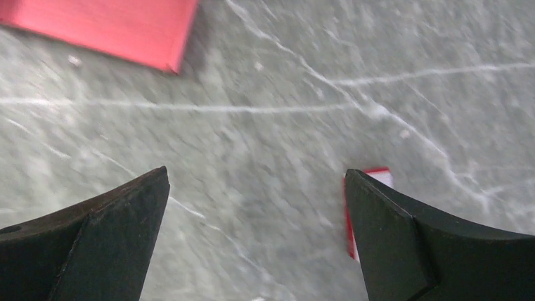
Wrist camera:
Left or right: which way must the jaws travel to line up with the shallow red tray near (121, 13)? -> left
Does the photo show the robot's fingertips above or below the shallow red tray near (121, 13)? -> below
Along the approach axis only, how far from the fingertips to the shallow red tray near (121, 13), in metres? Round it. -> 0.13 metres
